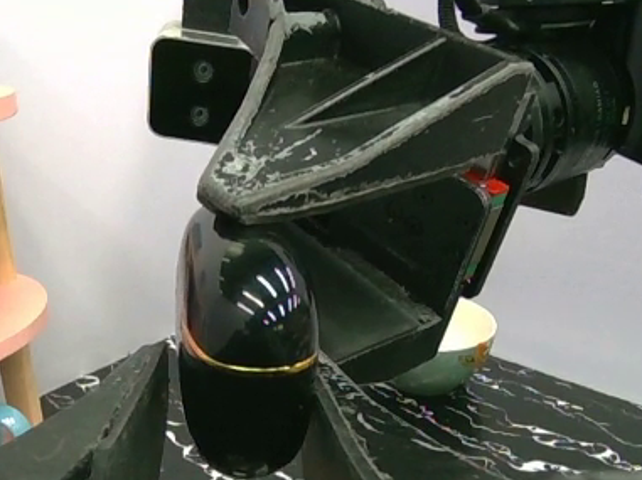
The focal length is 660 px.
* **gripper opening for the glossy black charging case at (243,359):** 1 in
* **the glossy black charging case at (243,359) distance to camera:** 4 in
